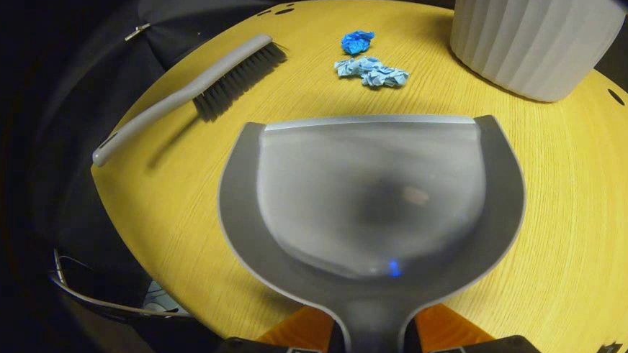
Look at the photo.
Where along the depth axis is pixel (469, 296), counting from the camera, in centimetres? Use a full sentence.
Seen from the camera, pixel (469, 296) lies at a depth of 11.8 cm.
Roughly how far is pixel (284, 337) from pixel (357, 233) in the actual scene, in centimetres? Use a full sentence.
Pixel (284, 337) and pixel (357, 233) are 10.0 cm apart.
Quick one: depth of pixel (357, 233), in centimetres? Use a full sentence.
The depth of pixel (357, 233) is 16.1 cm.
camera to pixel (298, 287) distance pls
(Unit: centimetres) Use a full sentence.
Pixel (298, 287) sits 12.5 cm from the camera.
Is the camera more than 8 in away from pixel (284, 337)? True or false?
False.
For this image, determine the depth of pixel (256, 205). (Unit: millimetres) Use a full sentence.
Measured from the camera, pixel (256, 205) is 183 mm away.
